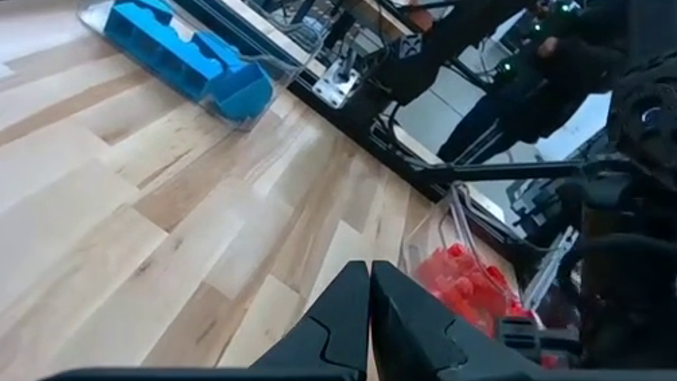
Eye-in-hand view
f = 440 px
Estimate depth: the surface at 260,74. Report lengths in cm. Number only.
50.1
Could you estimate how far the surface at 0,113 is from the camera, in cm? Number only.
33.6
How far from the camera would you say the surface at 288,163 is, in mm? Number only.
537
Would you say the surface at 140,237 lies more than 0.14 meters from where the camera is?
Yes
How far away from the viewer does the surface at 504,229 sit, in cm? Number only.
76.1
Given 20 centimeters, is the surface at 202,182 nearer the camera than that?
No
